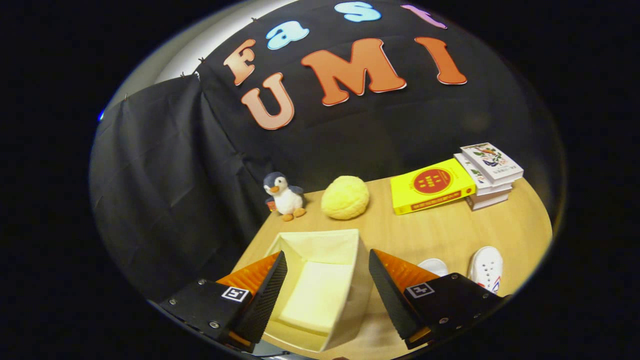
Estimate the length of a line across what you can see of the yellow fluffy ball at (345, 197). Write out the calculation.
True size ≈ 14.7 cm
Endpoints: (322, 197), (368, 197)
Apparent size = 368 - 322 = 46 px
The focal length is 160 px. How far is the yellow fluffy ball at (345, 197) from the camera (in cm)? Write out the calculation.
Depth = focal length * true size / apparent size = 160 * 14.7 / 46 = 51.1 cm
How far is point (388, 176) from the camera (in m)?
0.75
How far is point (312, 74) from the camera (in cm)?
55.2
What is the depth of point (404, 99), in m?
0.51
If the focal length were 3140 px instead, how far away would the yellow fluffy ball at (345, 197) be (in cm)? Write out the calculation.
Depth = focal length * true size / apparent size = 3140 * 14.7 / 46 = 1003.4 cm
